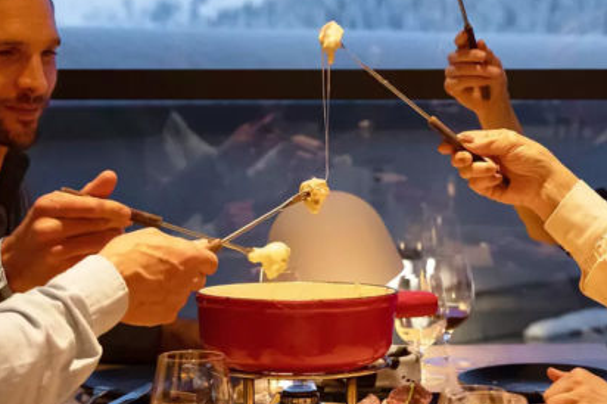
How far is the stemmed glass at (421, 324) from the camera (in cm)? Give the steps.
Edge pixels: (419, 258), (419, 383)
Real span: about 22.3 cm
Apparent span = 383 - 258 = 125 px
Focal length: about 1430 px
Depth = focal length * real span / apparent span = 1430 * 22.3 / 125 = 255.1 cm
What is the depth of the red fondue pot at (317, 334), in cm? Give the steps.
Edge pixels: (197, 312), (438, 312)
Real span: about 32.5 cm
Apparent span = 438 - 197 = 241 px
Depth = focal length * real span / apparent span = 1430 * 32.5 / 241 = 192.8 cm
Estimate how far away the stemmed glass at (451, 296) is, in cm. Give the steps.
Edge pixels: (433, 256), (450, 341)
Real span: about 15.7 cm
Apparent span = sqrt((450 - 433)^2 + (341 - 256)^2) = 87 px
Depth = focal length * real span / apparent span = 1430 * 15.7 / 87 = 258.1 cm
